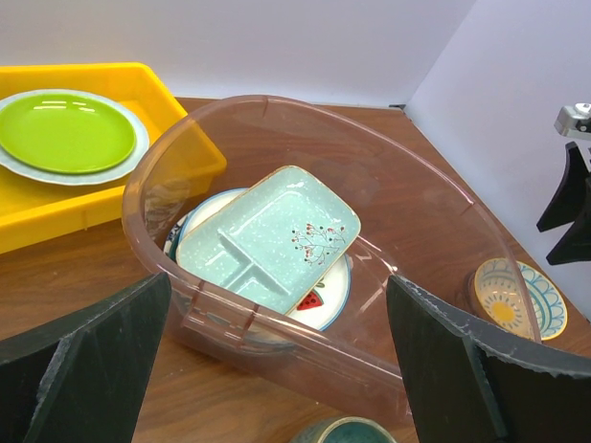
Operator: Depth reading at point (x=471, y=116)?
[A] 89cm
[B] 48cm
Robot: A
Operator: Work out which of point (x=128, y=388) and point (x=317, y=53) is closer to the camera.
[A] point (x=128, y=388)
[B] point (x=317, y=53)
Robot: A
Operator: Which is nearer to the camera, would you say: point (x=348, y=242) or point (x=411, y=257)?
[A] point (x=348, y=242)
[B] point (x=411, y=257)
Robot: A
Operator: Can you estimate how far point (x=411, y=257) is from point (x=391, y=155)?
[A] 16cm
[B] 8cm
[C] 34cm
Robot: A
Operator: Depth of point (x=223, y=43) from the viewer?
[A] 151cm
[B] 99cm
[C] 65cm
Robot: C
